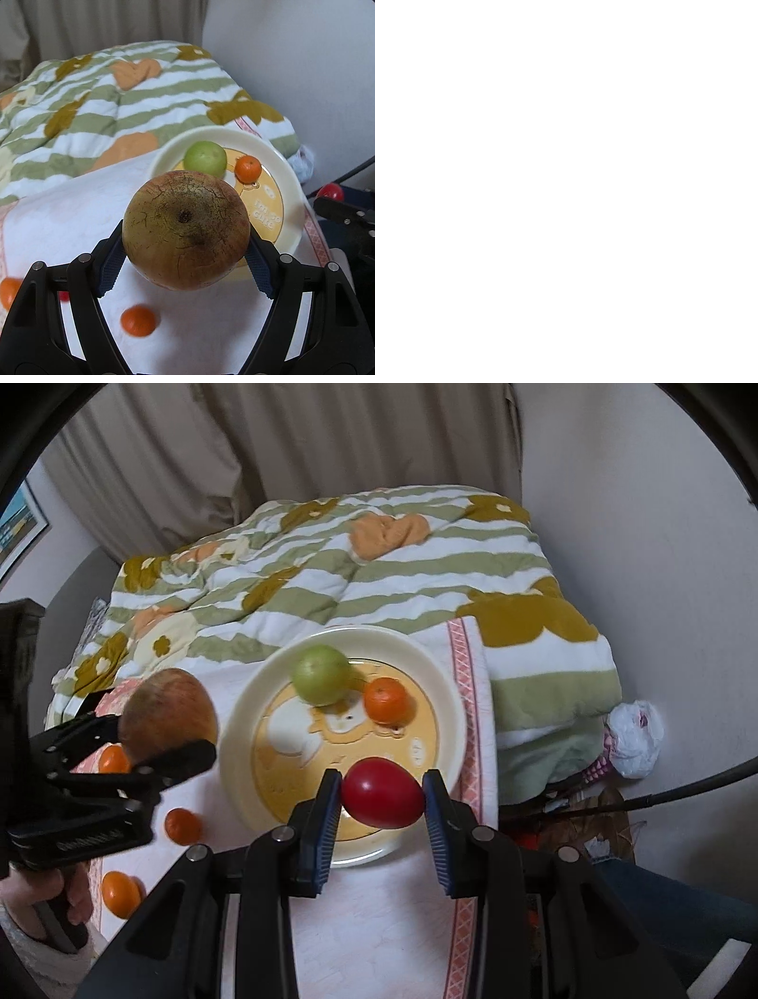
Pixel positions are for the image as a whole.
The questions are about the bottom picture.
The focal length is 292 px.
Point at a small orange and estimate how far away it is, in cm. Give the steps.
Pixel: (386, 700)
Endpoints: (383, 676), (389, 725)
Apparent size = √((389 - 383)² + (725 - 676)²) = 49 px
Physical size ≈ 3.7 cm
Depth = focal length · physical size / apparent size = 292 · 3.7 / 49 = 22.0 cm
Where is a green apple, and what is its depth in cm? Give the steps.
Pixel: (322, 676)
Endpoints: (308, 702), (335, 649)
Apparent size = √((335 - 308)² + (702 - 649)²) = 59 px
Physical size ≈ 4.9 cm
Depth = focal length · physical size / apparent size = 292 · 4.9 / 59 = 24.3 cm
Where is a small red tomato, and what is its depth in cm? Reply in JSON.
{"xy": [382, 799], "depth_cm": 10.3}
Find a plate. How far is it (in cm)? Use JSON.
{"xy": [247, 715], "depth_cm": 24.9}
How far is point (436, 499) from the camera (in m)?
0.765
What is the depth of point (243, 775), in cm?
22.6
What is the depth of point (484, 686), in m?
0.239
